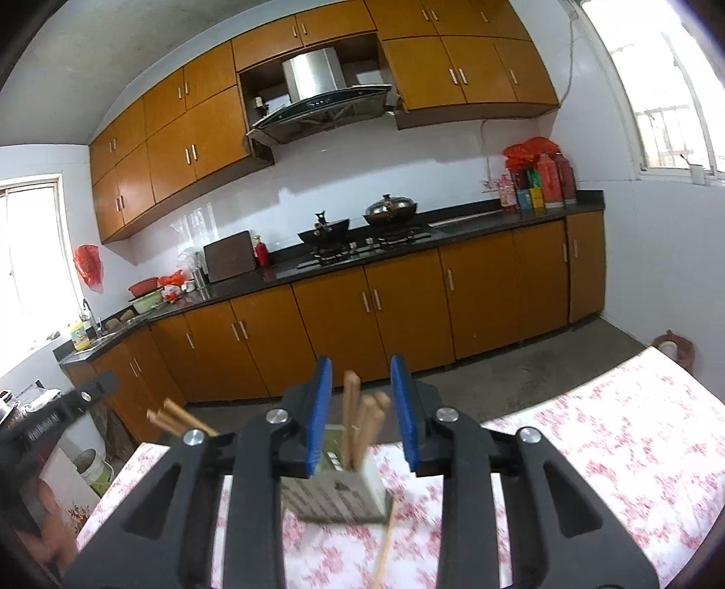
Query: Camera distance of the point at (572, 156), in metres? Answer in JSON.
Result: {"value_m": 1.301}
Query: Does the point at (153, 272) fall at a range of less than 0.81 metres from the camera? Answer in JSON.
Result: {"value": false}
